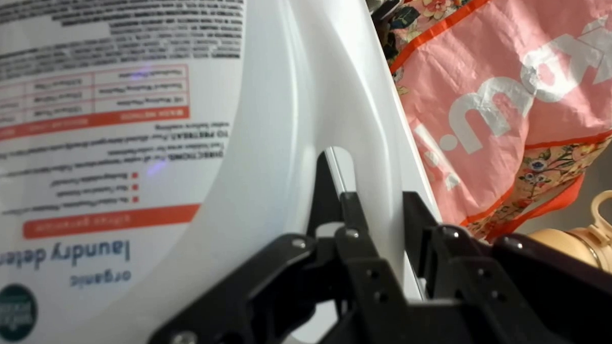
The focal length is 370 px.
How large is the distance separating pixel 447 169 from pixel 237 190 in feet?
0.928

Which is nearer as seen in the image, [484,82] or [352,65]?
[352,65]

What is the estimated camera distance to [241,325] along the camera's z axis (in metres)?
0.087

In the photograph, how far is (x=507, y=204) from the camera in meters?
0.470

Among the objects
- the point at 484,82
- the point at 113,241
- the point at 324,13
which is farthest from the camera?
the point at 484,82

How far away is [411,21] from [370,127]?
28.2 centimetres

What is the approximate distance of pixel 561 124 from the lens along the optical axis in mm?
364

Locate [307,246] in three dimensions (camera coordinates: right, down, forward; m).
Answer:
(0.000, 0.024, 0.118)

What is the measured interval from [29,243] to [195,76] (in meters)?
0.073

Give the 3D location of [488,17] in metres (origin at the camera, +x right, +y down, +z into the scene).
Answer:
(0.170, -0.145, 0.348)

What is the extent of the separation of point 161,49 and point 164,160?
0.120 ft

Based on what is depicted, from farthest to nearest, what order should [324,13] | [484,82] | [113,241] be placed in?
[484,82], [324,13], [113,241]

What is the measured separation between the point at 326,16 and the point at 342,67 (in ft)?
0.066

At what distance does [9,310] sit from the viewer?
11.6 centimetres

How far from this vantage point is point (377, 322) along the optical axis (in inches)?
3.08

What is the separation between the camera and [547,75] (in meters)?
0.344

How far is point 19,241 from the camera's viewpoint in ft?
0.383

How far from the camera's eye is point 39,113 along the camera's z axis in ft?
0.392

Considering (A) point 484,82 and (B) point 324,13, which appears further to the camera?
(A) point 484,82

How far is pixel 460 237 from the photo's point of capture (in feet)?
0.407

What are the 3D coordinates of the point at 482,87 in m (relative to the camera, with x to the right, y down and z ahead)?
(0.165, -0.080, 0.349)

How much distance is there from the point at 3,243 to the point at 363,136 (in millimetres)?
129
